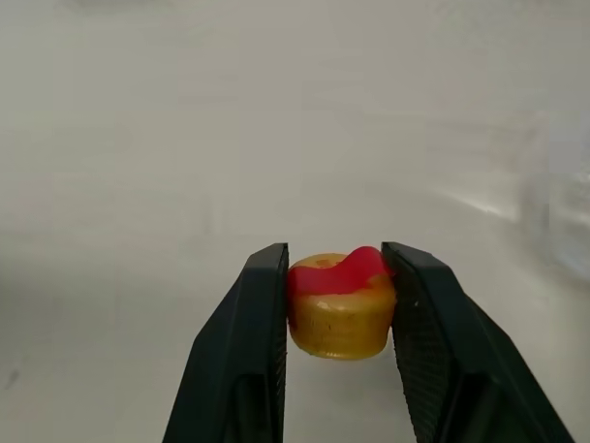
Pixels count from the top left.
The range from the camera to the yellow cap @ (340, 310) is 0.078 m.
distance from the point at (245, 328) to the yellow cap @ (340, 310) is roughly 0.022 m
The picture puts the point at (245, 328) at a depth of 0.066 m.
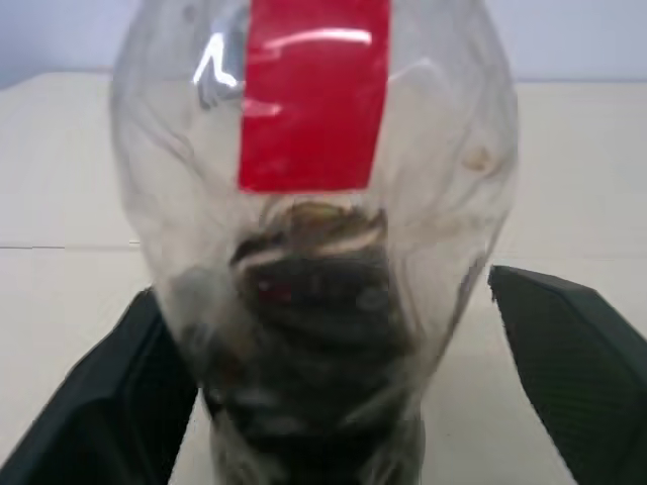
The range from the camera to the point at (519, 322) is 0.085 m.
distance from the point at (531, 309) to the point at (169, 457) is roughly 0.074 m
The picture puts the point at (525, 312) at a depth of 0.083 m.
